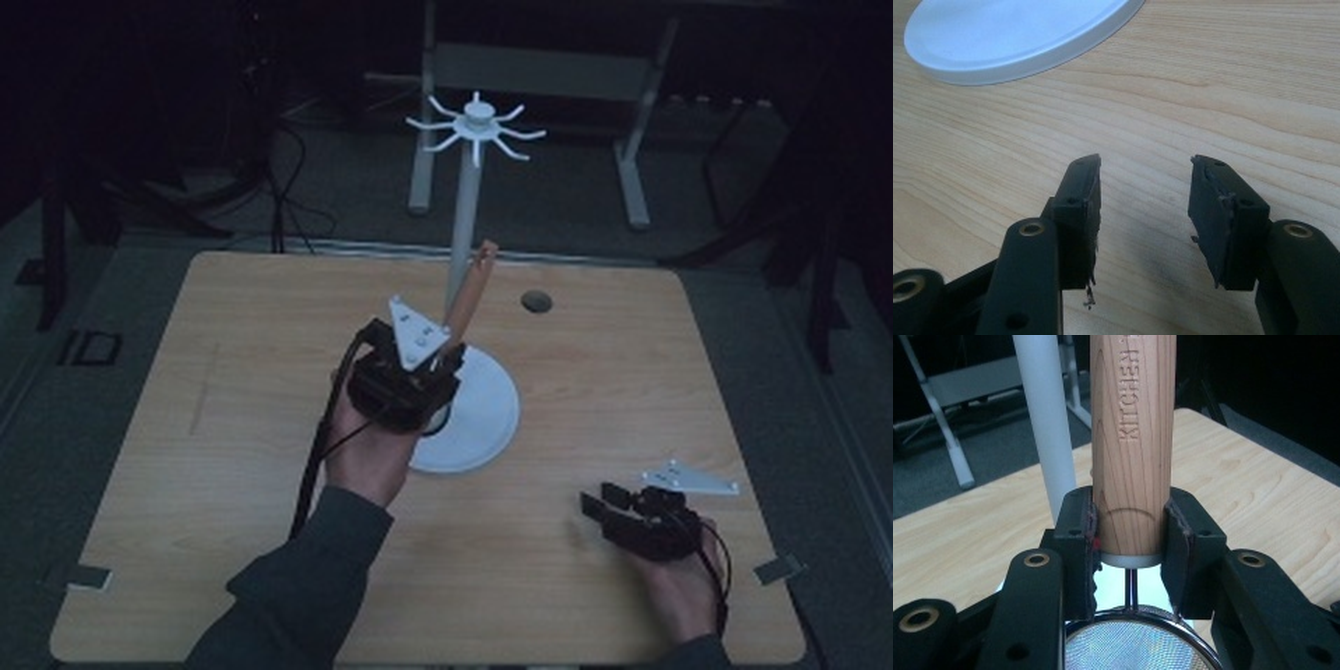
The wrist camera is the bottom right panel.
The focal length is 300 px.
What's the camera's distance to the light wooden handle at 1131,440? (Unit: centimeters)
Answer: 8.6
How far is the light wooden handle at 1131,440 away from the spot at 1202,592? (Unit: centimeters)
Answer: 4.5
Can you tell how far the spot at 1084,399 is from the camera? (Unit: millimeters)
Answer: 1986
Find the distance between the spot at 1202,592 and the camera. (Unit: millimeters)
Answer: 80
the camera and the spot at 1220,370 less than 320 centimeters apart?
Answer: Yep.
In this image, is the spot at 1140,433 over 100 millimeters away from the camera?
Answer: Nope.
